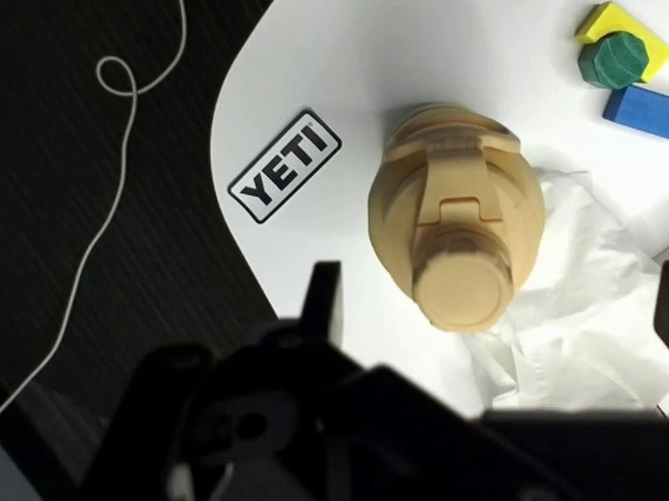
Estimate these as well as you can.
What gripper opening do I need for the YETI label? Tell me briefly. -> Something like 4.4 centimetres.
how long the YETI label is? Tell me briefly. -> Roughly 10.2 centimetres.
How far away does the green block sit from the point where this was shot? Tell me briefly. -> Roughly 41.6 centimetres from the viewpoint.
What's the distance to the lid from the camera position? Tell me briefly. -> Looks like 22.0 centimetres.
